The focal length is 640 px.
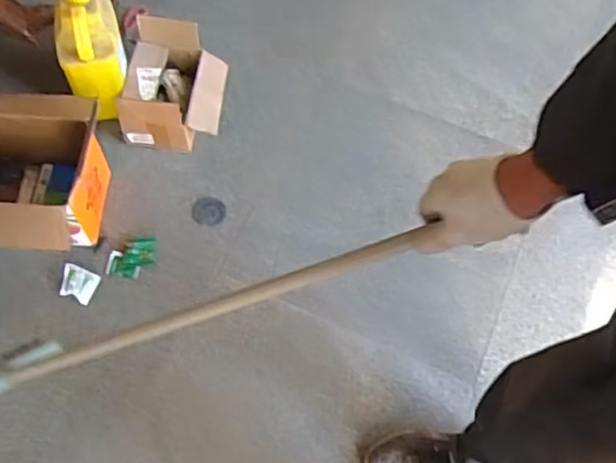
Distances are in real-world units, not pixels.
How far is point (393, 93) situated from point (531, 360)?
980mm

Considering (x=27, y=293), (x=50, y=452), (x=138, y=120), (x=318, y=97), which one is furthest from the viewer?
(x=318, y=97)

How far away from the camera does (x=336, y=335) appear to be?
131.1 cm

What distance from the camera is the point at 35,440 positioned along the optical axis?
1160mm

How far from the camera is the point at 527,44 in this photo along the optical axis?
1732 millimetres

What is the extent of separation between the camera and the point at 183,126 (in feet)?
4.585

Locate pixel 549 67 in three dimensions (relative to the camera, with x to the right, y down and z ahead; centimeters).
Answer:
(61.0, -41.6, 167.2)

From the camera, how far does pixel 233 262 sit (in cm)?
138.8

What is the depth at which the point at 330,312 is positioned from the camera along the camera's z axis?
1.329m

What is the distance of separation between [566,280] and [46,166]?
3.849 ft

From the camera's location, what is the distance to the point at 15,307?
1.248 meters

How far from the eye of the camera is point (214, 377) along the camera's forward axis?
4.090 ft

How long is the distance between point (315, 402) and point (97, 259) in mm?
548

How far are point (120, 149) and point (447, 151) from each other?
2.509ft

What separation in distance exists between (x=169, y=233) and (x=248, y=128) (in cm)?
33.6

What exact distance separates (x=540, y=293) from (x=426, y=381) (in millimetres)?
322

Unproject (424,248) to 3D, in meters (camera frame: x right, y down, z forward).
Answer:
(0.111, 0.016, 0.622)

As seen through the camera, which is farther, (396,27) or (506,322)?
(396,27)

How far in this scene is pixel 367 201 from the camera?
1453 mm

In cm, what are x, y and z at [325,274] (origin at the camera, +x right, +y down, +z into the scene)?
(1.8, 4.4, 66.8)

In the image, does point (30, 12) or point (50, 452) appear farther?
point (30, 12)

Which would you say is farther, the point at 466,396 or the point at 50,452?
the point at 466,396

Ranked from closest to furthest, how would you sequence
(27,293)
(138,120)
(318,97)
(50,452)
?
(50,452)
(27,293)
(138,120)
(318,97)
